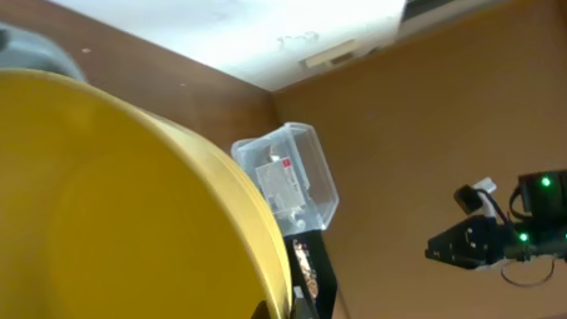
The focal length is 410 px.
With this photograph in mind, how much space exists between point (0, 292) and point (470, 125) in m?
1.11

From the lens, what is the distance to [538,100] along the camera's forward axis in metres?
1.03

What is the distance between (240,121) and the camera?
0.78m

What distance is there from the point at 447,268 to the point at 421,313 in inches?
5.92

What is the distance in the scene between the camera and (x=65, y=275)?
13.7 centimetres

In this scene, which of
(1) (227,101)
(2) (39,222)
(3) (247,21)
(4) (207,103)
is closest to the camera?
(2) (39,222)

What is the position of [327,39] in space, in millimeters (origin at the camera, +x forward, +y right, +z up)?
(826, 89, 241)

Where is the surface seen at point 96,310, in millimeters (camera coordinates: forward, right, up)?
(137, -64, -52)

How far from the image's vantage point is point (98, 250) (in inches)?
5.33

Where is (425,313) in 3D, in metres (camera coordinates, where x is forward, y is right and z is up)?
(1.120, 0.401, -0.434)

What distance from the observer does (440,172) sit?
3.575 feet

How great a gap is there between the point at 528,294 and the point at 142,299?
3.967ft

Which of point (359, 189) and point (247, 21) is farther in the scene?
point (359, 189)

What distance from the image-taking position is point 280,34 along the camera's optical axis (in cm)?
69.3

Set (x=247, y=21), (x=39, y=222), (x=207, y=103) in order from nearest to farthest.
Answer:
(x=39, y=222), (x=247, y=21), (x=207, y=103)

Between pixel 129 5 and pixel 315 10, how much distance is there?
30.8cm

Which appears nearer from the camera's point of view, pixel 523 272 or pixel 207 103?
pixel 207 103

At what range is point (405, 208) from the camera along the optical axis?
1.11 metres

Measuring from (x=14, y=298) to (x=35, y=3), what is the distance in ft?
0.99

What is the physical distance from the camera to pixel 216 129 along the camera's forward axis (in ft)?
2.11

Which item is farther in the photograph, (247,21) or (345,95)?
(345,95)

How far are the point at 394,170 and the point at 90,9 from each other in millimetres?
883

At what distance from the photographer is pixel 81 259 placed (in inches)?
5.38
